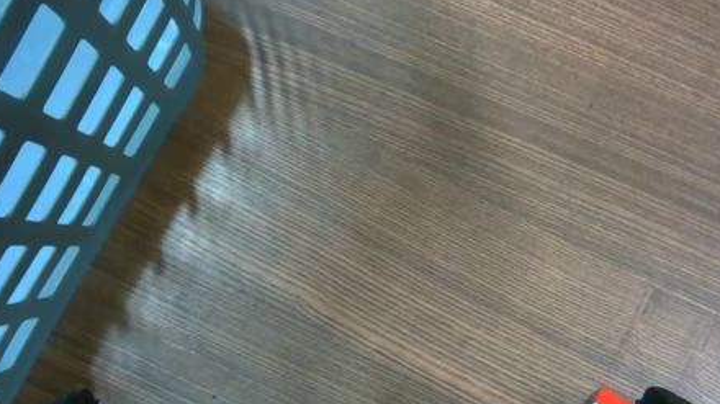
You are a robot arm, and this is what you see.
depth reading for the spot at (486, 8)	12.0 in
the spot at (184, 103) distance from viewpoint	11.6 in
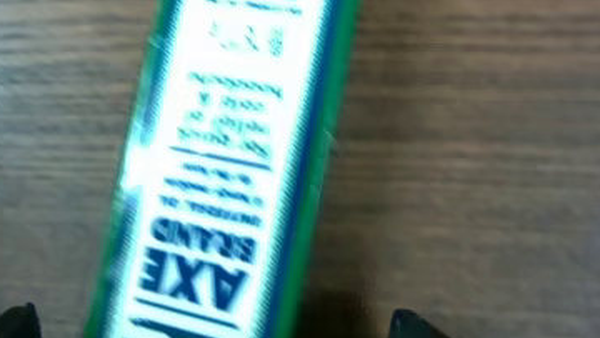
depth reading for the spot at (87, 22)	4.3 in
the spot at (362, 22) distance from viewpoint	4.3 in
